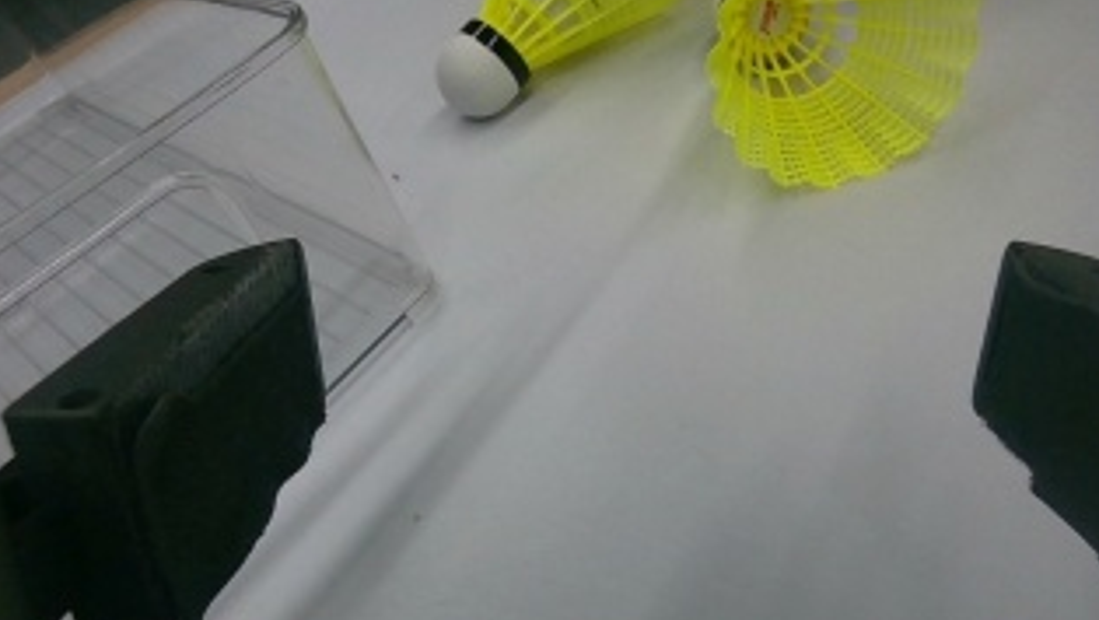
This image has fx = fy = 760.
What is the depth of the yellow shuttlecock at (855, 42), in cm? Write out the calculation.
Real size ~ 6.4 cm
Opposite edges: (717, 31), (976, 52)
Apparent size = sqrt((976 - 717)**2 + (52 - 31)**2) = 260 px
Distance = focal length * real size / apparent size = 760 * 6.4 / 260 = 18.7 cm
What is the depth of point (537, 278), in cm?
19.8
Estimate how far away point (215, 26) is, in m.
0.172
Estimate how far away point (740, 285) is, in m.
0.182
